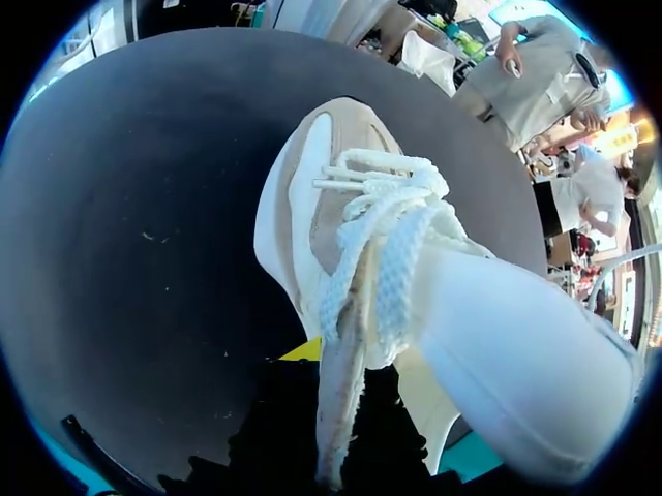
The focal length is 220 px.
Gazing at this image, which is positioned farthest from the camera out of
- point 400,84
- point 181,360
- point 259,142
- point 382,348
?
point 400,84

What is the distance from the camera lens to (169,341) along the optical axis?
0.12 m

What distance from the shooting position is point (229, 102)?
0.16 m

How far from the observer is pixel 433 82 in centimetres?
105.1

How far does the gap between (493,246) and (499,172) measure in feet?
0.70

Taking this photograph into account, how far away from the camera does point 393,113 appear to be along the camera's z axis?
23.5 cm

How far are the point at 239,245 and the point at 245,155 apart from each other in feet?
0.25

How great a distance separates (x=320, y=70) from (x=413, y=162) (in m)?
0.23

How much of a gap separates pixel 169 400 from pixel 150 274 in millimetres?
99

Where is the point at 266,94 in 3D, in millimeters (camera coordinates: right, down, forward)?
(-64, -163, 174)

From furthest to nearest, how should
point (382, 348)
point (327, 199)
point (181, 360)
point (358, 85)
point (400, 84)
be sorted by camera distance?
point (400, 84) → point (358, 85) → point (181, 360) → point (327, 199) → point (382, 348)

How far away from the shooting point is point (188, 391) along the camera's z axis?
0.11 metres

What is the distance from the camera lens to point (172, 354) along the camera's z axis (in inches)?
4.53

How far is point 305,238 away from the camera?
3.93 inches

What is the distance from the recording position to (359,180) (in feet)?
0.31

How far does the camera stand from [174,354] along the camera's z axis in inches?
4.56

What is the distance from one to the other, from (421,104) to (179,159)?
342mm

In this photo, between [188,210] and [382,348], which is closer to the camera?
[382,348]

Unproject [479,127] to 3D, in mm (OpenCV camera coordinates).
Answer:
(351, -293, 356)

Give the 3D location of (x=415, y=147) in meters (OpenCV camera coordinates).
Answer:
(0.108, -0.133, 0.236)

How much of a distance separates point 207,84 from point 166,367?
0.874 feet

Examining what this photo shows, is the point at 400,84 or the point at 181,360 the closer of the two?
the point at 181,360

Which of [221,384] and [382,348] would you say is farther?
[221,384]
